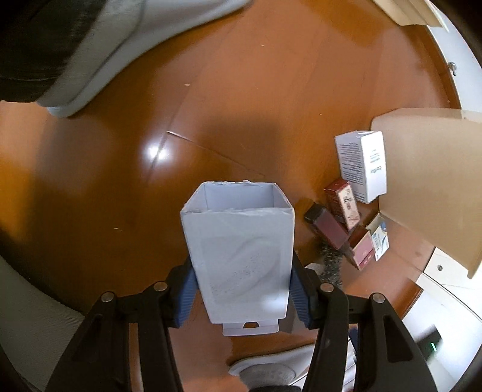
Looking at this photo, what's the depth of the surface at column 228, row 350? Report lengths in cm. 31.7cm.
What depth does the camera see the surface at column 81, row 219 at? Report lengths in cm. 17.3cm.
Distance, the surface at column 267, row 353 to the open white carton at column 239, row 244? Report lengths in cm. 46.3cm.
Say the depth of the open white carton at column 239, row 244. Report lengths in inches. 3.5in.
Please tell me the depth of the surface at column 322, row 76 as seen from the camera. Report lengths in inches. 7.6in.
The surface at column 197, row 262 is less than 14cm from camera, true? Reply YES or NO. YES.
